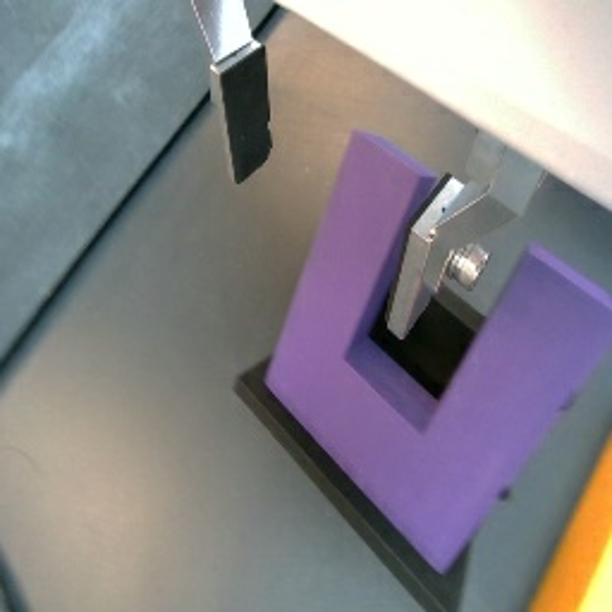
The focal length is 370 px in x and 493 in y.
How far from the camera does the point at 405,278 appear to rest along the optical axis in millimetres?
118

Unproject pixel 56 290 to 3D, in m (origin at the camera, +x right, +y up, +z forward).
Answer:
(-0.172, 0.008, 0.261)

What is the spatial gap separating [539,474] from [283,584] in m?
0.135

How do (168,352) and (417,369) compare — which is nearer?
(417,369)

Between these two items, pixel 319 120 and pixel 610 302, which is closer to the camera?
pixel 610 302

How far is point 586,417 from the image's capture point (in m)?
0.188

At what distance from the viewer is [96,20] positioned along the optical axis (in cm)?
24.8

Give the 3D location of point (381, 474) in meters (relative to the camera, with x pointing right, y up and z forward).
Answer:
(0.035, -0.054, 0.160)

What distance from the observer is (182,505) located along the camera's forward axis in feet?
0.679

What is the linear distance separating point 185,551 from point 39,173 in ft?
0.662

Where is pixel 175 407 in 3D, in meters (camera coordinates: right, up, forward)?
(-0.074, -0.046, 0.223)

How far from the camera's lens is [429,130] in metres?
0.250

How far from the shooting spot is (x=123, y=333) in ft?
0.798

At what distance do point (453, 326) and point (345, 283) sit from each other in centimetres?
5.3

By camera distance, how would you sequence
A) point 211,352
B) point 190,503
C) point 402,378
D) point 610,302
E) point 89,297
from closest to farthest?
point 610,302 < point 402,378 < point 190,503 < point 211,352 < point 89,297

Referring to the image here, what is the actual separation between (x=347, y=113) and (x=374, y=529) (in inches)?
8.04

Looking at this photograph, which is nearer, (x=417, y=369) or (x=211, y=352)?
(x=417, y=369)

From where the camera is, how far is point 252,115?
5.99 inches

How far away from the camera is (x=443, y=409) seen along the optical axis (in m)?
0.142

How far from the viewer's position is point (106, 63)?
0.827 ft

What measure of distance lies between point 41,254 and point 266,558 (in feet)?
0.674

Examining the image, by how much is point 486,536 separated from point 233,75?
193 millimetres

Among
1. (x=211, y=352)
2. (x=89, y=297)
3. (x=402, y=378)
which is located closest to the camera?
(x=402, y=378)
